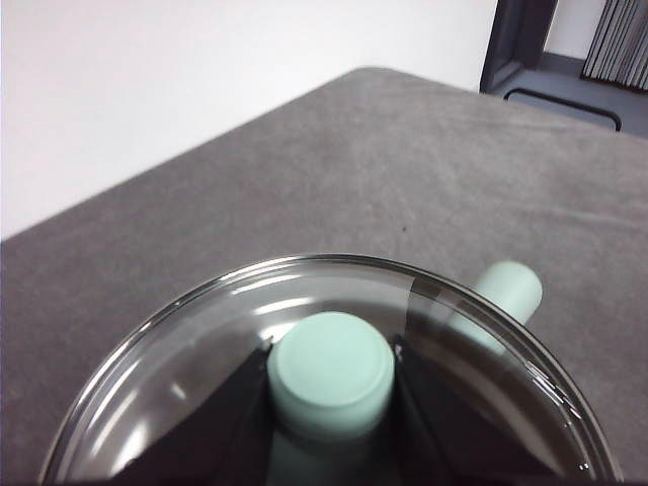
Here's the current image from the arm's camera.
I'd like the distance from the camera to pixel x=476, y=107. around 68.6 centimetres
Tell me the distance between the camera and pixel x=567, y=263. around 43.0 centimetres
For this image, determine the depth of pixel x=280, y=468. around 10.4 centimetres
Find the distance between pixel x=236, y=408 and the camera. around 8.7 centimetres
Can you tell me whether pixel x=245, y=101 or pixel x=46, y=42 is closer to the camera? pixel x=46, y=42
I want to know how far pixel x=142, y=291 is from the camera. around 38.7 centimetres
Could you work out the distance between pixel x=46, y=42 and pixel x=476, y=107? around 54.5 centimetres
